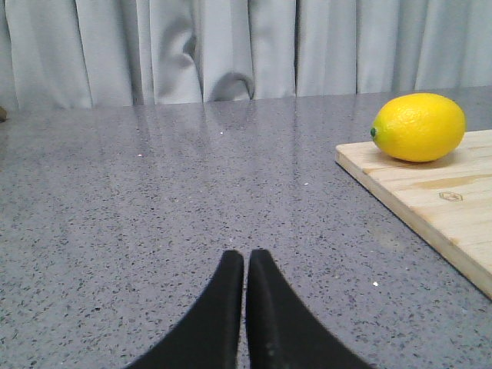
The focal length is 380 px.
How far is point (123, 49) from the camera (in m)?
0.68
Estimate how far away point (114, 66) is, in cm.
68.0
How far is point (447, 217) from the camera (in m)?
0.26
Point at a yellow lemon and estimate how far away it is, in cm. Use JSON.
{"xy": [419, 127], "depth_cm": 32.5}
